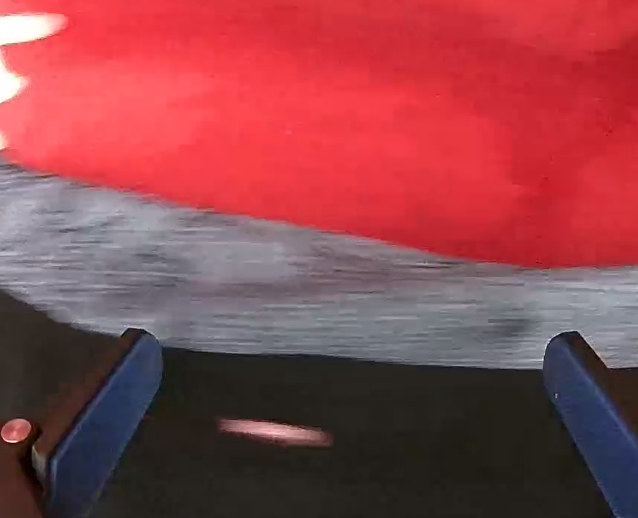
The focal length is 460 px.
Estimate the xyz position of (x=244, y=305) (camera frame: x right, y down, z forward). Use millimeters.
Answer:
(-23, 15, 140)

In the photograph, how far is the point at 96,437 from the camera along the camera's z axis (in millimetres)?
81

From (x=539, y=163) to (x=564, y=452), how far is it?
91 millimetres

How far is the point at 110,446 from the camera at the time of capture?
8.6 centimetres

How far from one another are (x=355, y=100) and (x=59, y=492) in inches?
4.98

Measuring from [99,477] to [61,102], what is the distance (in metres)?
0.15

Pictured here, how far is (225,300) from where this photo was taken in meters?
0.14

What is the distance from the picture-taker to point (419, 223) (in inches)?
5.22

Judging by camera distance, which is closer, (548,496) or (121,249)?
(548,496)

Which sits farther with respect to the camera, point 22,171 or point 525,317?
point 22,171

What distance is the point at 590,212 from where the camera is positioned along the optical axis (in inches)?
4.93

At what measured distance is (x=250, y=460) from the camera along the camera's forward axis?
129 mm

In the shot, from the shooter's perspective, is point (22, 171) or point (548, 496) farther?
point (22, 171)

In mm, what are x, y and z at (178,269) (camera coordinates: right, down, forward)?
(-45, 4, 144)

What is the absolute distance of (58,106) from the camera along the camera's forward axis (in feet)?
0.54

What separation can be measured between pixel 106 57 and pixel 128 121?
3.0 centimetres

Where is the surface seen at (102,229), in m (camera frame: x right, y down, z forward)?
(-0.077, -0.009, 0.151)

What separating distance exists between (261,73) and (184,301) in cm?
7.7

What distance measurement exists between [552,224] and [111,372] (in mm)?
127

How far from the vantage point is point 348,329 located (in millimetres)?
135

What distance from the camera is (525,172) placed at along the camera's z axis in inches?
5.02
